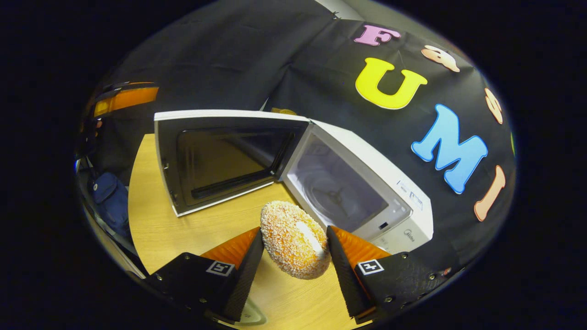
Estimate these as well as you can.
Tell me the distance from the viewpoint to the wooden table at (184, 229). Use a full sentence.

The z-distance from the camera to the wooden table at (184, 229) is 0.212 meters.

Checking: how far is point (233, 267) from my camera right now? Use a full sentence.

Point (233, 267) lies at roughly 0.061 meters from the camera.

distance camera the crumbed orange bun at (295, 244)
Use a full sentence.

From where the picture was taken, the crumbed orange bun at (295, 244) is about 0.107 meters away.

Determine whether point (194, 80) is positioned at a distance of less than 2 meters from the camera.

Yes

